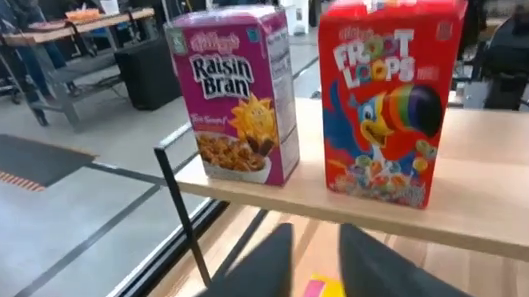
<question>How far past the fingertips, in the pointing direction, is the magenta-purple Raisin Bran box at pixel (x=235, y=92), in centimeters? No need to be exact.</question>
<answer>approximately 13 centimeters</answer>
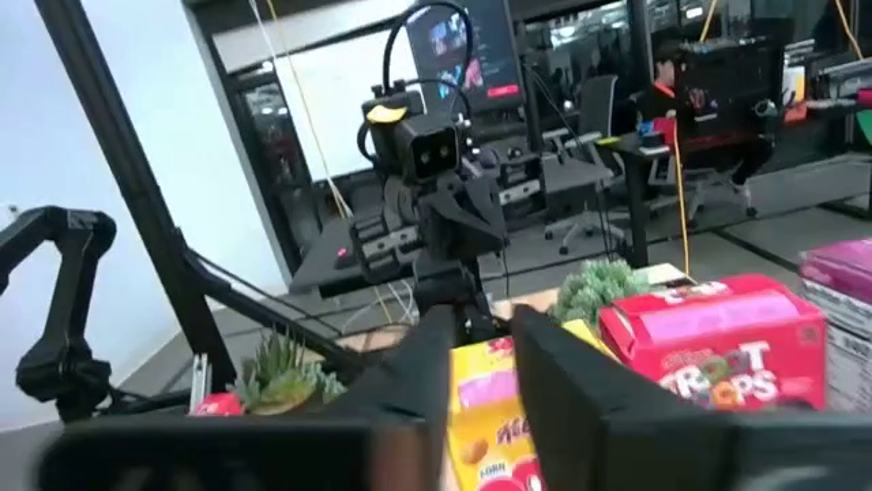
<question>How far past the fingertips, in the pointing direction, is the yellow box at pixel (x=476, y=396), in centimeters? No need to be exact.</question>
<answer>approximately 4 centimeters</answer>
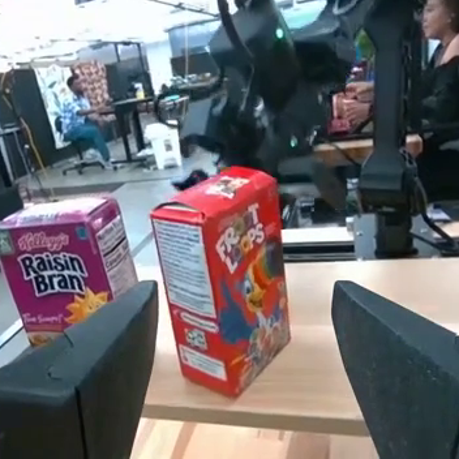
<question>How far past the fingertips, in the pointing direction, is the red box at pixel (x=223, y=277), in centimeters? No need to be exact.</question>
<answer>approximately 11 centimeters</answer>
